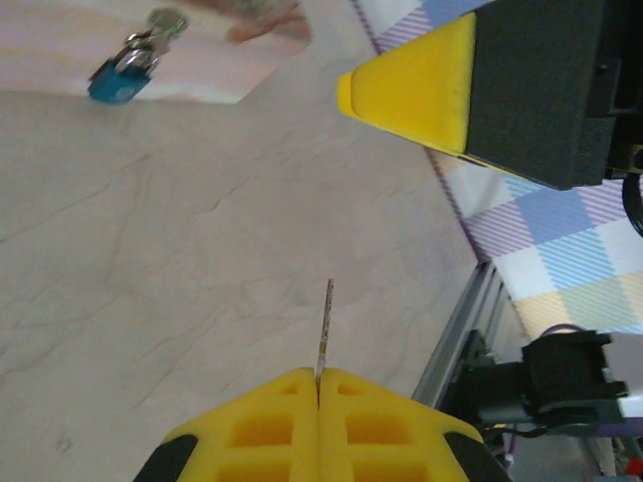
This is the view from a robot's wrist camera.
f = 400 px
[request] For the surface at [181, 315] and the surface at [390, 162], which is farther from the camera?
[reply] The more distant is the surface at [390, 162].
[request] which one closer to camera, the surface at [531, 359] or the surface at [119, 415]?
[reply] Looks like the surface at [119, 415].
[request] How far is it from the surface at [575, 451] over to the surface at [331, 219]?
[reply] The distance is about 68.8cm.
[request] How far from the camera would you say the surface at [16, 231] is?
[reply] Approximately 18.1cm.
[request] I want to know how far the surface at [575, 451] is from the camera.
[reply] Roughly 70.3cm from the viewpoint.
